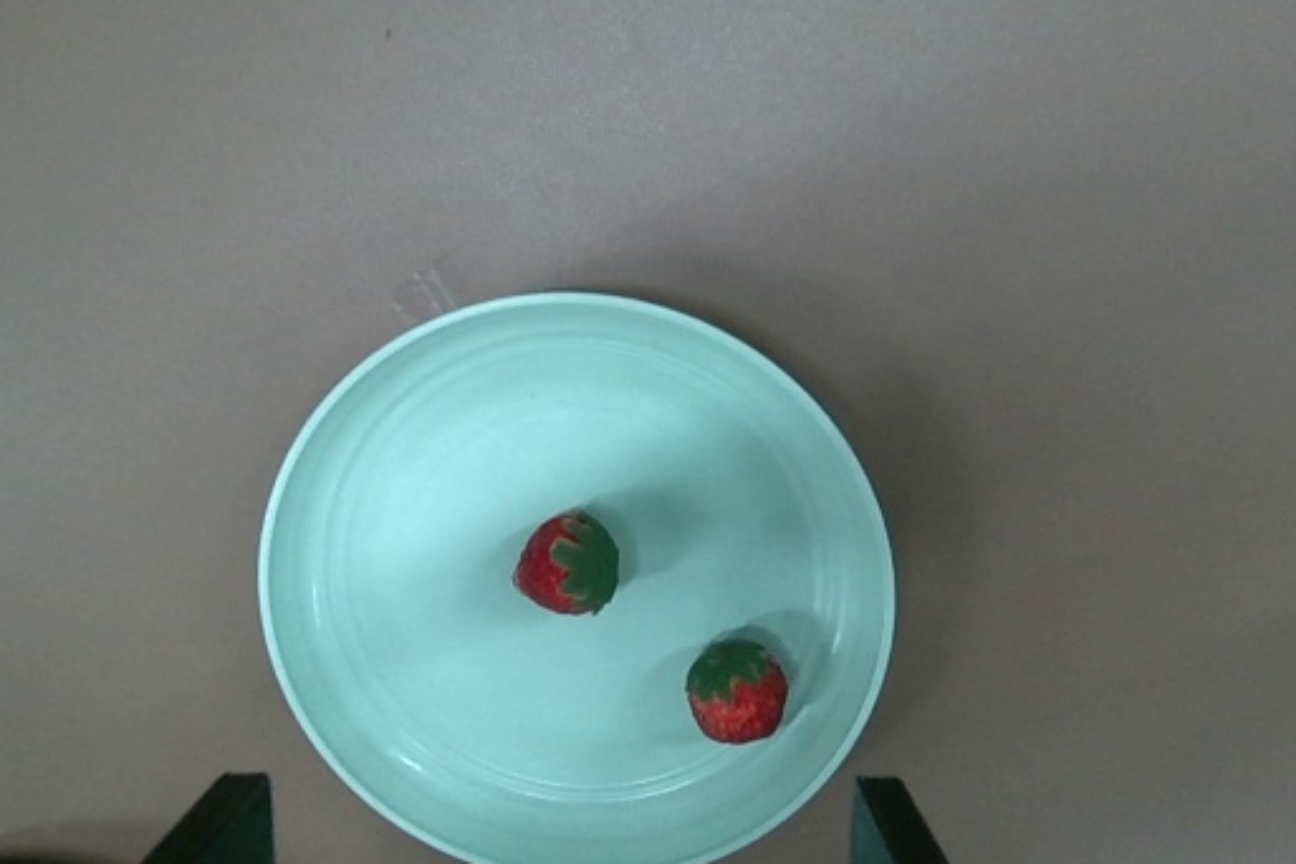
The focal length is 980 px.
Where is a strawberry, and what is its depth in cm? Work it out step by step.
Pixel: (733, 680)
Opposite edges: (737, 637), (737, 744)
Size in pixels = 744 - 637 = 107 px
Real size: about 3.2 cm
Distance from the camera = focal length * real size / size in pixels = 980 * 3.2 / 107 = 29.3 cm
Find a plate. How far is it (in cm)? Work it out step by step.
Pixel: (521, 733)
Opposite edges: (261, 588), (893, 588)
Size in pixels = 893 - 261 = 632 px
Real size: about 19.5 cm
Distance from the camera = focal length * real size / size in pixels = 980 * 19.5 / 632 = 30.2 cm
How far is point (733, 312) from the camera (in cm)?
30.0
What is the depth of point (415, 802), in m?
0.33
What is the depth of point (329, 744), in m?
0.32
